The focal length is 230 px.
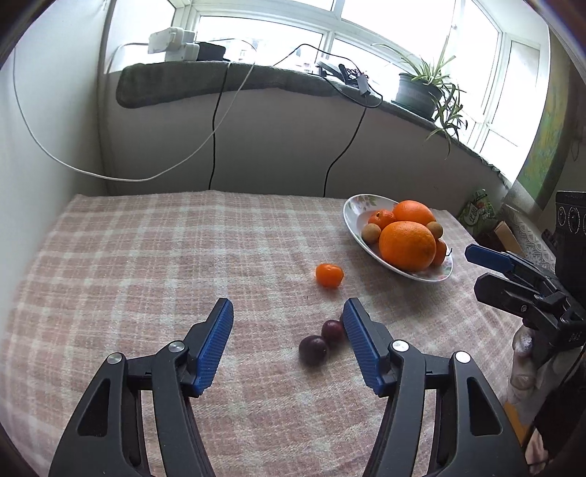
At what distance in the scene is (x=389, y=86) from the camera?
39.55 inches

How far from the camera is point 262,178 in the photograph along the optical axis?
17.67 inches

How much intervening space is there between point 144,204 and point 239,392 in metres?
0.259

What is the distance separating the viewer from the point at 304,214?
31.8cm

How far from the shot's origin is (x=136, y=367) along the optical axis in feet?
0.197

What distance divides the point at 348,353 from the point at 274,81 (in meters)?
0.419

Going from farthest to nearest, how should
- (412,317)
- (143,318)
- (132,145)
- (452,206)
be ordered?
(452,206), (132,145), (412,317), (143,318)

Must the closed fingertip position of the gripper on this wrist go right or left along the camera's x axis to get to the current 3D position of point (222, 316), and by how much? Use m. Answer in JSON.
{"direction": "left", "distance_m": 0.030}

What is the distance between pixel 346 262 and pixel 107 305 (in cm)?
26.1

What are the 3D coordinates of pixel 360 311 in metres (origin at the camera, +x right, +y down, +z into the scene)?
(0.033, 0.031, 0.096)

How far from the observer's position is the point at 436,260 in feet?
0.815

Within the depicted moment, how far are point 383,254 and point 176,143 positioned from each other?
0.392m

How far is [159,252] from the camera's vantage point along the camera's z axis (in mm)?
209

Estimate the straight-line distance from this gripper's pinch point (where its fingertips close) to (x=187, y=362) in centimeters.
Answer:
7.4

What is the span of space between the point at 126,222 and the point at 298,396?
267 mm

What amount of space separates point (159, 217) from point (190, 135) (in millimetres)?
195

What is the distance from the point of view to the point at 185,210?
267 mm

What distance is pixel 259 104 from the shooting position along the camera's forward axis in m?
0.349

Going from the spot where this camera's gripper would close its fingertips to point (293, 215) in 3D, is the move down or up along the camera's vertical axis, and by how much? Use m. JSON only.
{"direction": "up", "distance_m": 0.074}

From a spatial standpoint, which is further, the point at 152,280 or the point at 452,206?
the point at 452,206

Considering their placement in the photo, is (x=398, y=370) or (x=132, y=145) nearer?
(x=398, y=370)

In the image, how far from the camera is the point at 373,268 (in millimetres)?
263

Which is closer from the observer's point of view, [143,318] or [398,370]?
[398,370]

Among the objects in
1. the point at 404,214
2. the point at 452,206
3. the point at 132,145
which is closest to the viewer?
the point at 404,214

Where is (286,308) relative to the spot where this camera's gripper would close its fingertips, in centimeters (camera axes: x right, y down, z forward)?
(-0.2, 2.3, 6.8)

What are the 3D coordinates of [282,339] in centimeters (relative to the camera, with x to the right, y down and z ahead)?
(-0.5, 7.8, 17.5)

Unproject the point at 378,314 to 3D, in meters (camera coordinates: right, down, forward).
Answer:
(0.093, 0.072, 0.213)
